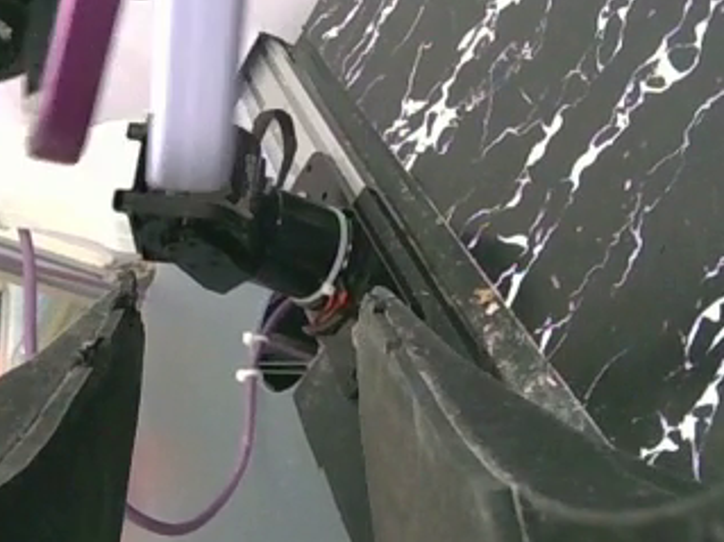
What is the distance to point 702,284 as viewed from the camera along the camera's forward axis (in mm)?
357

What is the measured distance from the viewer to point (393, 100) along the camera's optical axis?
1.920 ft

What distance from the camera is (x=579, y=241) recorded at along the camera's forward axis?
41.5 centimetres

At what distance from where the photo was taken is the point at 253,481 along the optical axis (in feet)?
1.904

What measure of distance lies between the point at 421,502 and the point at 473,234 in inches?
15.37

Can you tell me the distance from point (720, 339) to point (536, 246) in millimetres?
110

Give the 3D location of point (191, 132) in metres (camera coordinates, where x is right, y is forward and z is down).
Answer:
(-0.025, 0.126, -0.020)

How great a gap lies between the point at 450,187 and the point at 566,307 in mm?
121

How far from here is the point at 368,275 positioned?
1.772ft

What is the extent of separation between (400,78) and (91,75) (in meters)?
0.483

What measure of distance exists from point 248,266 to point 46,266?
0.330m

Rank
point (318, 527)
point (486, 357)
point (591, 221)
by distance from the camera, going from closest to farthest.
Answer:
point (591, 221) → point (486, 357) → point (318, 527)

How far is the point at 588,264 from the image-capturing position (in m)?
0.406

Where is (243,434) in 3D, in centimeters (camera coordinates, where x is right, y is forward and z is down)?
(-8.0, 60.1, 10.8)

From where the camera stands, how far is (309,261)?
0.540m

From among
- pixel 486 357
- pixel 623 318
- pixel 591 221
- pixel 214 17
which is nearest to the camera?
pixel 214 17

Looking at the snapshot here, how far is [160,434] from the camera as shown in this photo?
2.380ft

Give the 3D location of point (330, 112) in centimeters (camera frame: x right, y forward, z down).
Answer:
(-2.4, 65.6, -11.8)

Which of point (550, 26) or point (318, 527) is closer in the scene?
point (550, 26)

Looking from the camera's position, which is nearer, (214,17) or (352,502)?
(214,17)

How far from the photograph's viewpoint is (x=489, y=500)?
0.071m

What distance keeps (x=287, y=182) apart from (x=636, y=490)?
2.032 feet

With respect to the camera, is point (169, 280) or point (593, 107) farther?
point (169, 280)
